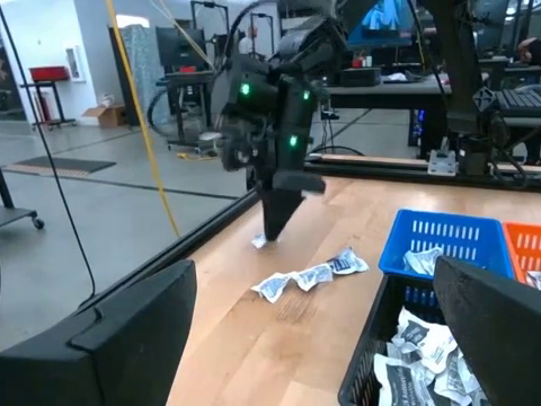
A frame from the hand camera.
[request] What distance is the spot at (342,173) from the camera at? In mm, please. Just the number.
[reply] 797
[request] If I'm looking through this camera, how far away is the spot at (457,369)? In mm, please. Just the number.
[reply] 257
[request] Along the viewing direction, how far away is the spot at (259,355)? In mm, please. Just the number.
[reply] 331
